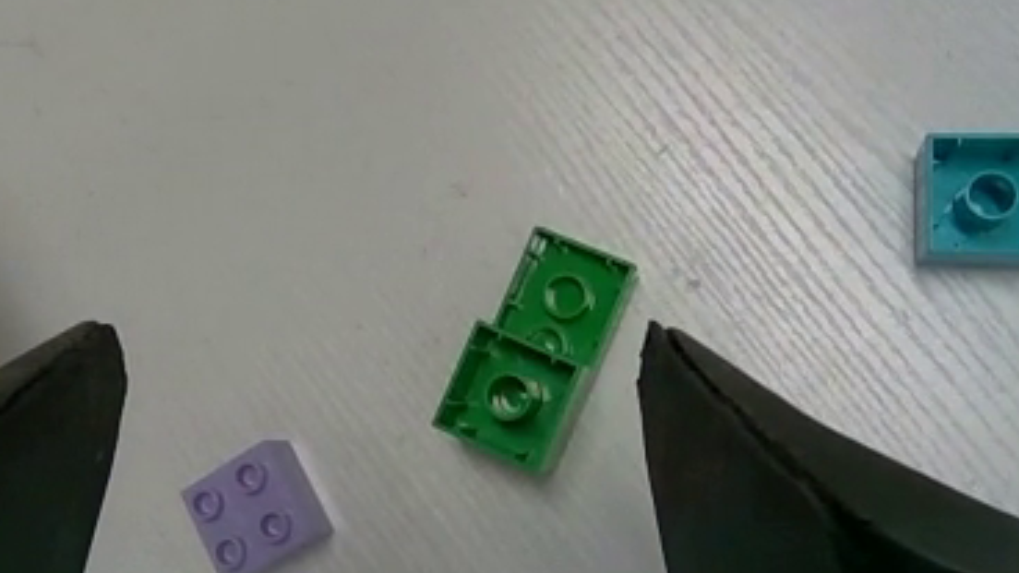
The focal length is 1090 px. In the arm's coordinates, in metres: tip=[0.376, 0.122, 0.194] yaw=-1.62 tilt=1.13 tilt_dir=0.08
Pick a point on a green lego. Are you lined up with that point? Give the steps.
Green lego: at (527, 355)
Going straight down, the gripper lands at: (543, 418)
Error right in the picture: about -0.005 m
Error up in the picture: about 0.018 m
Picture right, in the arm's axes = (cos(yaw), sin(yaw)) = (cos(-1.62), sin(-1.62)) = (-0.049, -0.999)
Picture up, in the arm's axes = (-sin(yaw), cos(yaw)) = (0.999, -0.049)
Move = error right * picture right + error up * picture up = -0.005 * (-0.049, -0.999) + 0.018 * (0.999, -0.049) = (0.018, 0.004) m
Goal = tip + move = (0.376, 0.122) + (0.018, 0.004) = (0.394, 0.126) m
Length of the move = sqrt(0.018^2 + 0.004^2) = 0.018 m
Lined up (within 0.02 m)? 0.018 < 0.02, so yes
